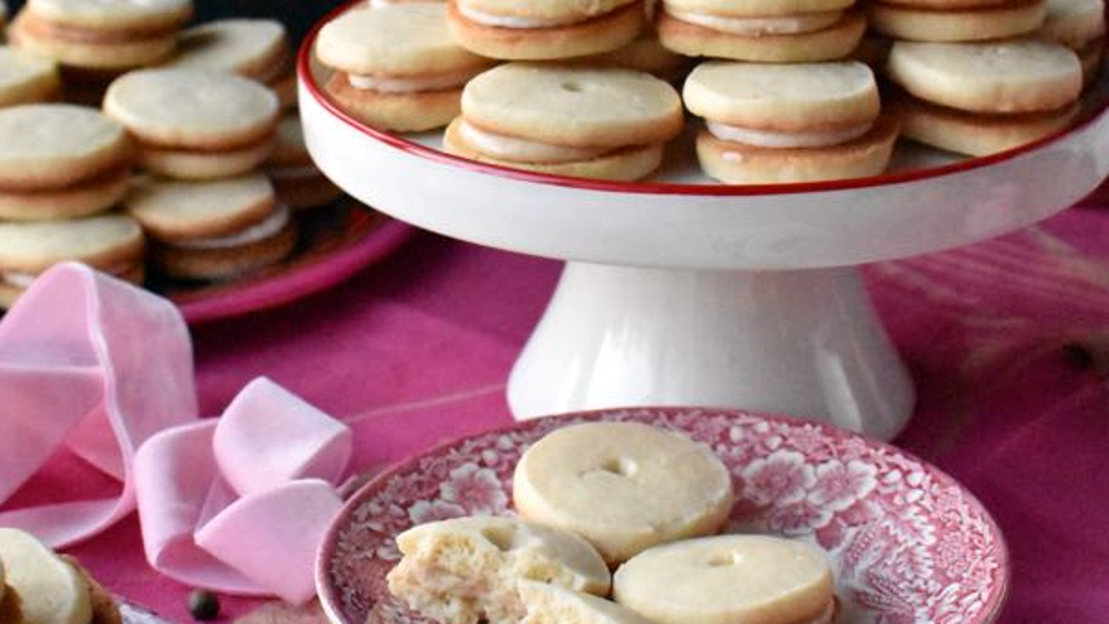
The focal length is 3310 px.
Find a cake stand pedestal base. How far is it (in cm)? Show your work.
Pixel: (715, 344)
Endpoints: (530, 336), (903, 362)
Span in pixels = √((903 − 530)² + (362 − 336)²) = 374 px
True span ≈ 8.8 cm
Depth = focal length × true span ÷ span in pixels = 3310 × 8.8 ÷ 374 = 77.9 cm
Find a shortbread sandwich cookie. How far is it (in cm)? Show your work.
Pixel: (567, 120)
Endpoints: (456, 117), (681, 124)
Span in pixels = √((681 − 456)² + (124 − 117)²) = 225 px
True span ≈ 5.0 cm
Depth = focal length × true span ÷ span in pixels = 3310 × 5.0 ÷ 225 = 73.6 cm
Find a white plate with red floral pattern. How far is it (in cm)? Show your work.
Pixel: (779, 486)
Endpoints: (320, 591), (1006, 564)
Span in pixels = √((1006 − 320)² + (591 − 564)²) = 687 px
True span ≈ 14.2 cm
Depth = focal length × true span ÷ span in pixels = 3310 × 14.2 ÷ 687 = 68.4 cm
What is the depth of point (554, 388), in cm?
79.5
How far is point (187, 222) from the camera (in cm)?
87.8
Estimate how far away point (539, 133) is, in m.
0.727
